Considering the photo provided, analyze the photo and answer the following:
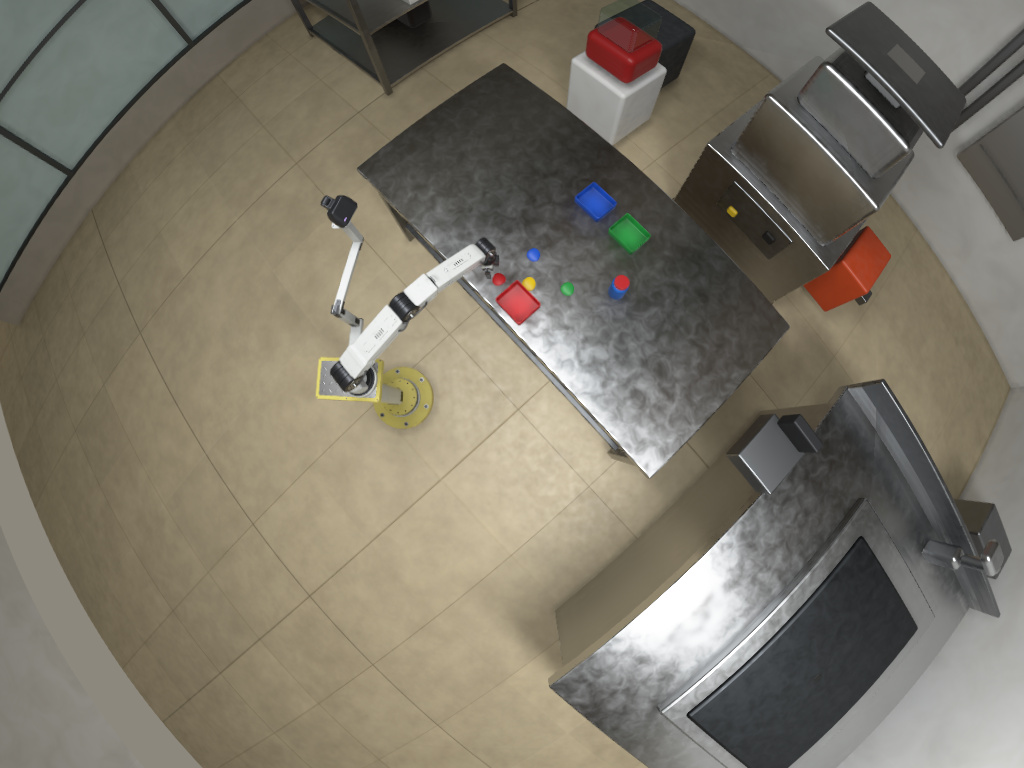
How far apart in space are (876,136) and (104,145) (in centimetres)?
542.5

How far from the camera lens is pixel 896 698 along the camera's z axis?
4.924 ft

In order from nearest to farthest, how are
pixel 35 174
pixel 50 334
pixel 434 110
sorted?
1. pixel 434 110
2. pixel 35 174
3. pixel 50 334

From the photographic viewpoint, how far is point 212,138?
9.714 ft

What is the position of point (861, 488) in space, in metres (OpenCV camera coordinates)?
(1.583, 0.473, 1.650)

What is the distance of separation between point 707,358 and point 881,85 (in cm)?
140.0

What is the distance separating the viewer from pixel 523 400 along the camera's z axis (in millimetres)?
2647

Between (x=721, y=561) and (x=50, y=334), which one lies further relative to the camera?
(x=50, y=334)

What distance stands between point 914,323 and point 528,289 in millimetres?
3122

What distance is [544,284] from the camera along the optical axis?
6.041 ft

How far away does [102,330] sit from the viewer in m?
2.83

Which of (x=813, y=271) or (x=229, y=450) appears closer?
(x=813, y=271)

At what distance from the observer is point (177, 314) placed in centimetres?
279.9

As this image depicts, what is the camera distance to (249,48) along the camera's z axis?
307.2 cm

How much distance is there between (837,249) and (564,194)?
1460 mm

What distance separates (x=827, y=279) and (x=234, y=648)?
4.54 meters

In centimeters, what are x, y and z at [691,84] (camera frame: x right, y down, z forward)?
(137.0, -228.6, 284.8)

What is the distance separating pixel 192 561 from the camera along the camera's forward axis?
2.61m

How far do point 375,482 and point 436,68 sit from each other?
300.0 cm

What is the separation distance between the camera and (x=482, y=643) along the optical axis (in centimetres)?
250.4

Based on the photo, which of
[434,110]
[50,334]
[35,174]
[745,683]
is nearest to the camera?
[745,683]

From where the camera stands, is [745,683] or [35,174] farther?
[35,174]

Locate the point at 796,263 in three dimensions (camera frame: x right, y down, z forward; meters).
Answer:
(1.515, -0.642, 2.096)
